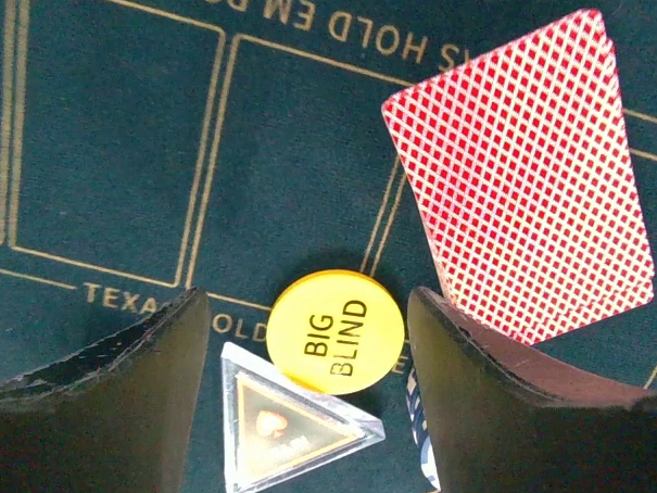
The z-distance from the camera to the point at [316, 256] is 16.6 cm.
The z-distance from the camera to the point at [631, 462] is 5.1 cm.
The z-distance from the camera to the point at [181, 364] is 11.5 cm.
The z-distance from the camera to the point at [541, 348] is 18.4 cm.
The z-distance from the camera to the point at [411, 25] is 14.1 cm.
